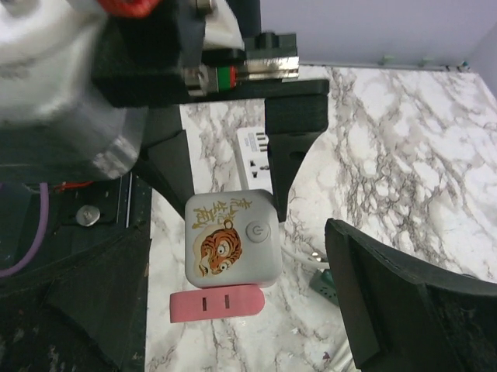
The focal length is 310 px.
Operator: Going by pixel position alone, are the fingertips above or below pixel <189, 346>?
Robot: above
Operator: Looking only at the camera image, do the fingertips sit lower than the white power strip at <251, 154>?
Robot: yes
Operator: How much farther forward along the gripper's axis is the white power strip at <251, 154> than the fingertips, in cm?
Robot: 25.1 cm
